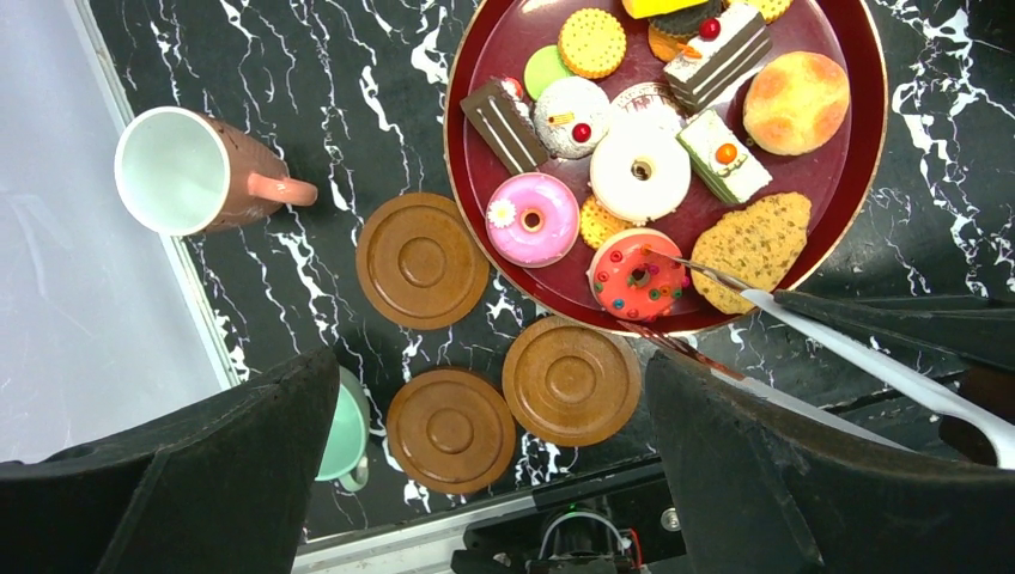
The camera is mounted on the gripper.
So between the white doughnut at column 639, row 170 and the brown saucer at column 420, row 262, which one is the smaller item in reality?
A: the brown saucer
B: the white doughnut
B
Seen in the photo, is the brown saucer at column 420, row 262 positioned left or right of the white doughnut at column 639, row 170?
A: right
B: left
B
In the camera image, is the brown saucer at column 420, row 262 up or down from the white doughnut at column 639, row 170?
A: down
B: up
A
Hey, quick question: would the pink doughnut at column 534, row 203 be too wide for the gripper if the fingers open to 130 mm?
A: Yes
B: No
B
